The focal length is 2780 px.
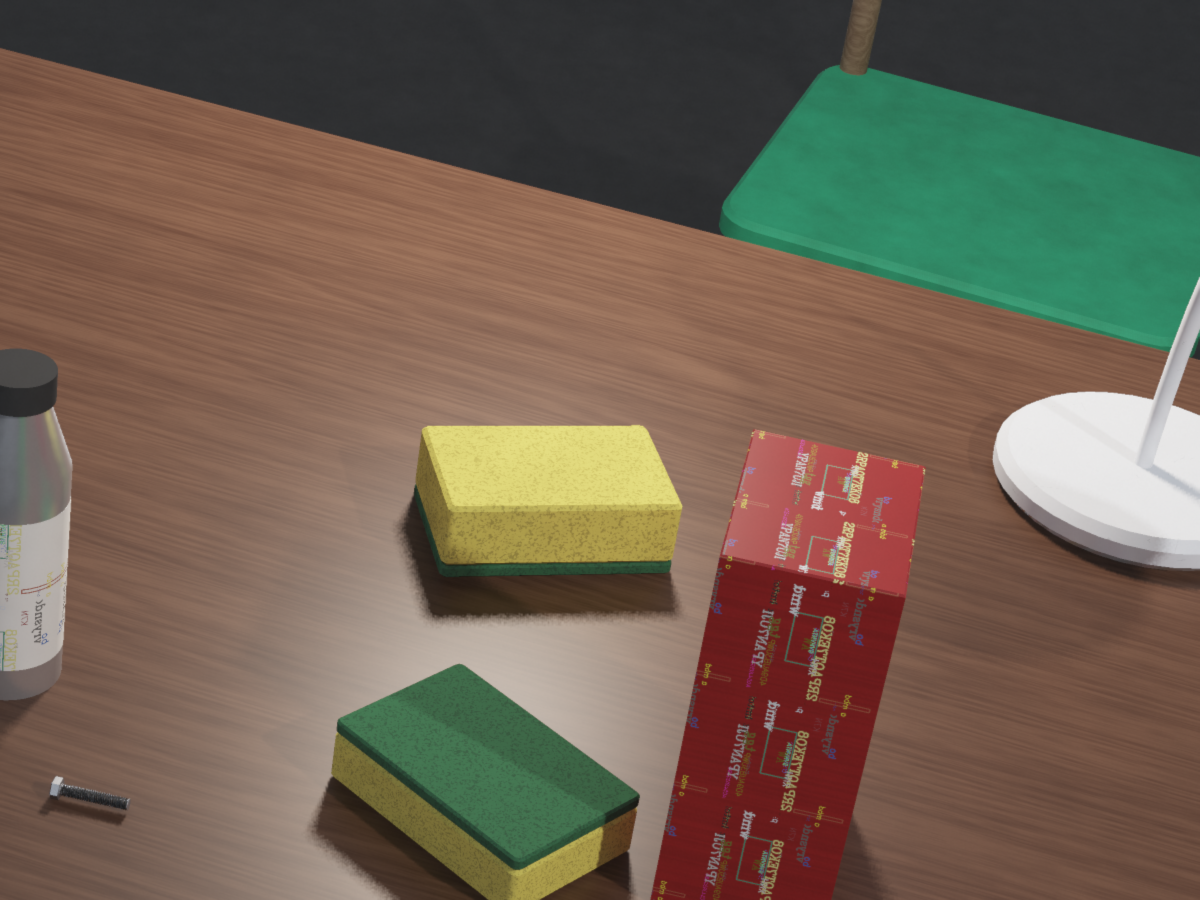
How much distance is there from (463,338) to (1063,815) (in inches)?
17.08

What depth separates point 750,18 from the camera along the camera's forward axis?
409.8 cm

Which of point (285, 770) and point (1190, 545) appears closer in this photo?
point (285, 770)

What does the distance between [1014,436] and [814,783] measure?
0.403m

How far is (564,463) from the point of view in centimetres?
127.6

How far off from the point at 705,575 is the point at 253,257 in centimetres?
34.5

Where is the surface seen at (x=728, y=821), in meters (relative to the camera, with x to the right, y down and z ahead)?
(0.049, 0.141, 1.056)

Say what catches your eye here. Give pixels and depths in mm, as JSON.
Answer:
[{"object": "sponge", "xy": [545, 500], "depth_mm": 1247}]

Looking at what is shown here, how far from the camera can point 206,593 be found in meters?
1.214

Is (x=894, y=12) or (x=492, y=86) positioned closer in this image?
(x=492, y=86)

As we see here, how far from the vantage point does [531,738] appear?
1112 millimetres

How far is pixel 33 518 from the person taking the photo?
3.569 feet

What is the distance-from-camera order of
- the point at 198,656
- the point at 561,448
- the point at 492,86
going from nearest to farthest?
the point at 198,656 < the point at 561,448 < the point at 492,86

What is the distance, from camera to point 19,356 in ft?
3.550

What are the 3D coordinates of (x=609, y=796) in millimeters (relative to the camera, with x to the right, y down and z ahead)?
(4, 136, 1088)

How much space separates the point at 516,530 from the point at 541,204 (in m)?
0.380

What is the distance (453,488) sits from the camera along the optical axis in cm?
124.5

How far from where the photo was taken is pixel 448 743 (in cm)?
110.2
